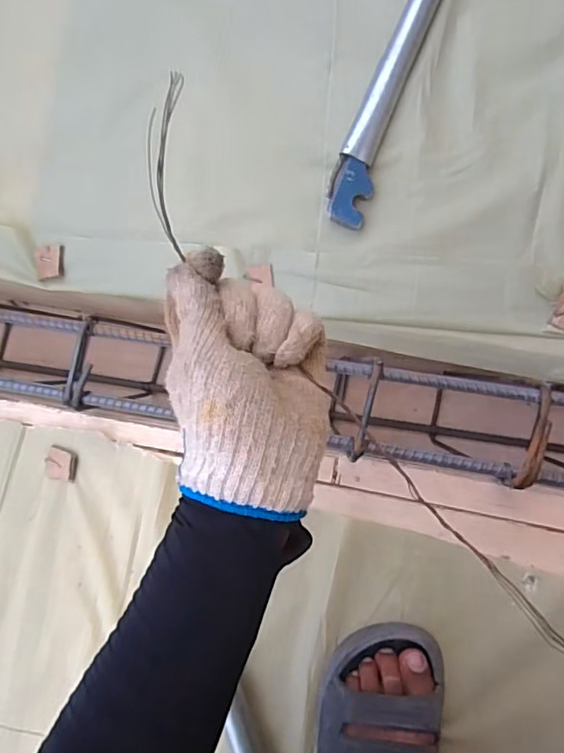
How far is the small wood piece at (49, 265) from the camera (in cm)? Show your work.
Edge pixels: (49, 244), (49, 281)
Physical size ≈ 4.2 cm
Apparent size = 281 - 244 = 37 px
Focal length ≈ 530 px
Depth = focal length × physical size / apparent size = 530 × 4.2 / 37 = 60.2 cm
